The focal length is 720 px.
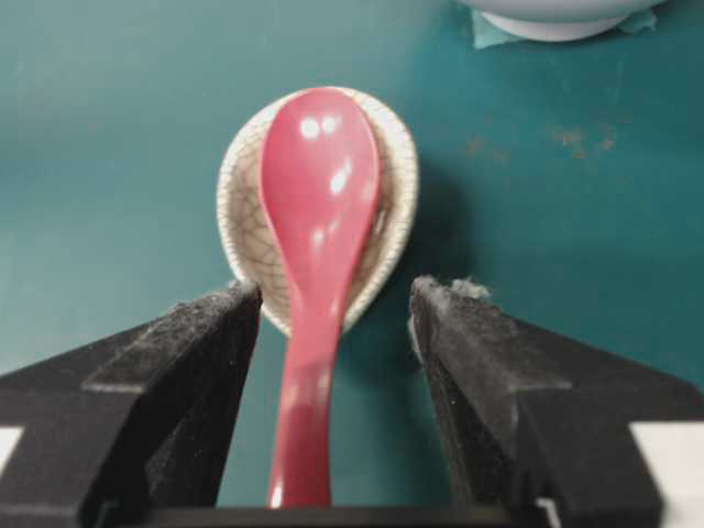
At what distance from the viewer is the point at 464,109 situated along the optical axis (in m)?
0.258

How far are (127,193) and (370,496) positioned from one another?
0.472ft

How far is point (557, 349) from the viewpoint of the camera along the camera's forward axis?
0.343 feet

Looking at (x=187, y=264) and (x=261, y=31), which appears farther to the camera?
(x=261, y=31)

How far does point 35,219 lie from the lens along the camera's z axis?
26.5 cm

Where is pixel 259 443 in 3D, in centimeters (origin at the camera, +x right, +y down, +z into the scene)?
(-2.6, 4.9, 20.8)

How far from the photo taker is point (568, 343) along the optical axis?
10.7 centimetres

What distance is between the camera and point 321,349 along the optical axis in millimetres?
185

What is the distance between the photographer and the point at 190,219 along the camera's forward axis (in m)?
0.253

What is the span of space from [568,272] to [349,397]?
0.077 metres

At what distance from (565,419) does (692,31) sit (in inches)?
8.94

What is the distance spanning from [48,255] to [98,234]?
1.9cm

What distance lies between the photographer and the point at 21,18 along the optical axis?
33.2 cm

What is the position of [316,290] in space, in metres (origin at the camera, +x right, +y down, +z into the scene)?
(-0.009, 0.005, 0.201)

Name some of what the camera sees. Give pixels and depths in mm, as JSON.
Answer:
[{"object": "spoon", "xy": [320, 198], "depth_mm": 218}, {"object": "speckled dish", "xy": [237, 198], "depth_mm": 217}]

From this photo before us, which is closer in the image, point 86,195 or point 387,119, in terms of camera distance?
point 387,119

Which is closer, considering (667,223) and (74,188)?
(667,223)

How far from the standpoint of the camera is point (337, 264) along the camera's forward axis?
0.205 m
